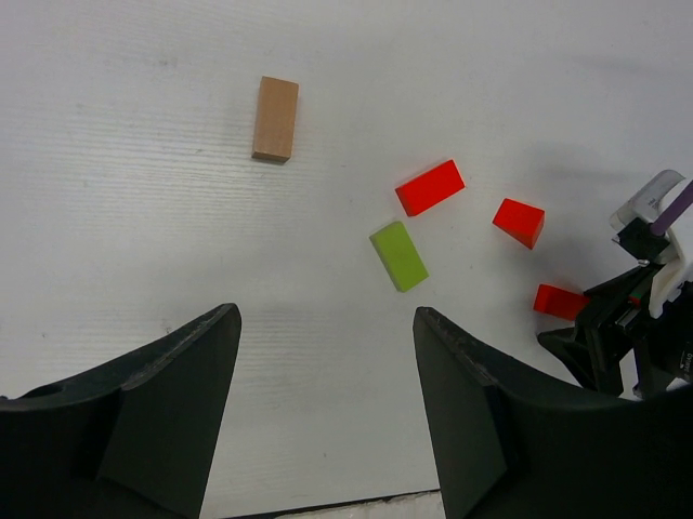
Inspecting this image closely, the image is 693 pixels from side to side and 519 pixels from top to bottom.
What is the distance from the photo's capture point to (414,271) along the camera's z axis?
32.7cm

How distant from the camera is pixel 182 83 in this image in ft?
0.922

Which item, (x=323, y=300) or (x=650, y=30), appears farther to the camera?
(x=650, y=30)

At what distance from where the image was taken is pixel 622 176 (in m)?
0.393

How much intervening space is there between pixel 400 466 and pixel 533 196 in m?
0.257

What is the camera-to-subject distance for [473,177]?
1.144 feet

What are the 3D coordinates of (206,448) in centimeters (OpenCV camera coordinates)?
(-3.8, 5.1, 11.7)

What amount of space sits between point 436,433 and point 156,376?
0.241ft

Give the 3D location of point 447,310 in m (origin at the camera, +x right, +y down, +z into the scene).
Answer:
(0.088, 0.037, 0.351)

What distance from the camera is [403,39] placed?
32.2cm

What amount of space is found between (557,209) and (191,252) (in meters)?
0.310

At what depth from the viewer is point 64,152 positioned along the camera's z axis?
26.5 cm

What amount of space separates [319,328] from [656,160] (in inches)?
14.31

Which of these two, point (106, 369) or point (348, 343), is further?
point (348, 343)

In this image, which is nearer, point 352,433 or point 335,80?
point 335,80

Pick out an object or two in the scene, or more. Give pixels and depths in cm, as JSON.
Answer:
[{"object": "red block", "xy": [430, 187], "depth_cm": 32.5}]

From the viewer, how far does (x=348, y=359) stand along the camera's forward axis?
0.329 metres

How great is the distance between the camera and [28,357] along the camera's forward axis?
267mm
